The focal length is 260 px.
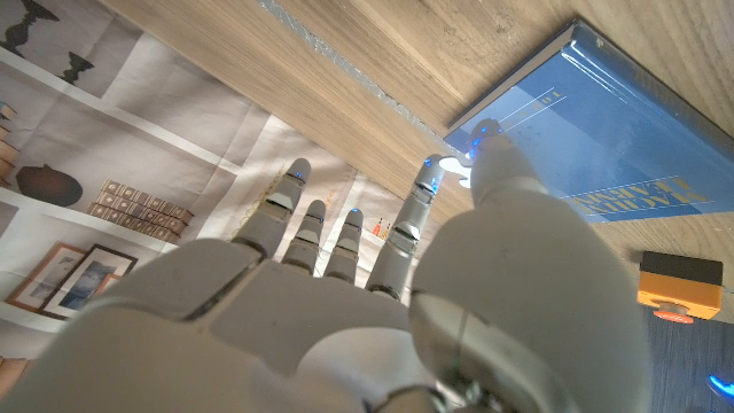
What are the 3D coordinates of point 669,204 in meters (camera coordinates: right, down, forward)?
(0.310, -0.010, 0.267)

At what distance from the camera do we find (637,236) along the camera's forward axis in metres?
0.384

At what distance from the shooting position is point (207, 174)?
474mm

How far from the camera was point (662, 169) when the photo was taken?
22.9 cm

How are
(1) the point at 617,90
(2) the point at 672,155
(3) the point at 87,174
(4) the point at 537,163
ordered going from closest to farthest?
1. (1) the point at 617,90
2. (2) the point at 672,155
3. (4) the point at 537,163
4. (3) the point at 87,174

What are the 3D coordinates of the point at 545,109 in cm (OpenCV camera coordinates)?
(15.1, -8.5, 22.3)

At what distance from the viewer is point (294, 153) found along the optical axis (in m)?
0.537

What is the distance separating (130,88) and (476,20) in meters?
0.537

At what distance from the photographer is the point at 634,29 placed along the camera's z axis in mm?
169

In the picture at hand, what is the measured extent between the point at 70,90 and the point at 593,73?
66.4cm

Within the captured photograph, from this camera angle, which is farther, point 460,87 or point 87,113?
point 87,113

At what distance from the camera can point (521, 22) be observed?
0.630ft

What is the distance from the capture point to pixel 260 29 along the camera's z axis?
0.309 m

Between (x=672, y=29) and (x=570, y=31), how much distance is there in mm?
57

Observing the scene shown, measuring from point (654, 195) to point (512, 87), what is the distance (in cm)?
19.4

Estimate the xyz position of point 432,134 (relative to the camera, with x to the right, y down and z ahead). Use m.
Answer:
(0.086, -0.104, 0.358)

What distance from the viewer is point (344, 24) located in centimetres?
25.6

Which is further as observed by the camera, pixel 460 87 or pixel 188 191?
pixel 188 191

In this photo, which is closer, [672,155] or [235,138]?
[672,155]

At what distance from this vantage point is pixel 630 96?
0.185 m

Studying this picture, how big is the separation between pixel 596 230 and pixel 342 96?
0.442 metres

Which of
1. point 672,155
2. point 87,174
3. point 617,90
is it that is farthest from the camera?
point 87,174

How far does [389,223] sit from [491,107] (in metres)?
0.397
